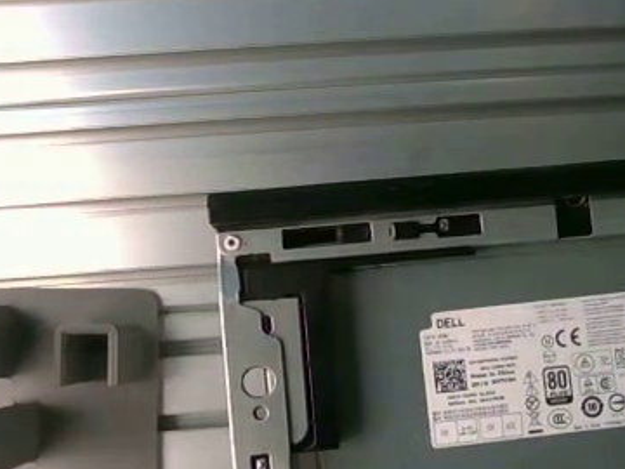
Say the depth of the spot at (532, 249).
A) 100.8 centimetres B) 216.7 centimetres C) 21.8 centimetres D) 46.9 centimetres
C) 21.8 centimetres
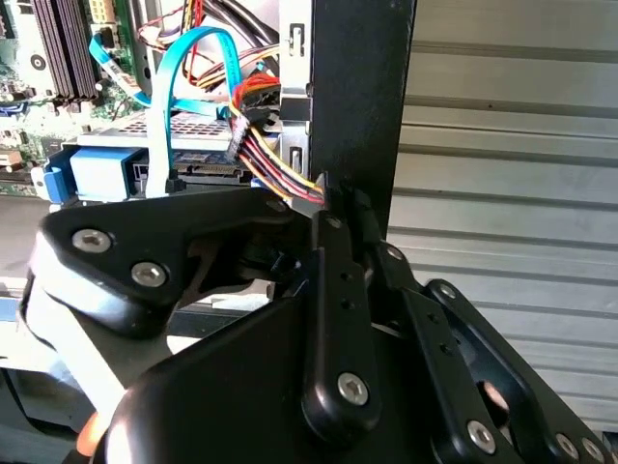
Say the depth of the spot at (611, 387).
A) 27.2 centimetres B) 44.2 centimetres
B) 44.2 centimetres
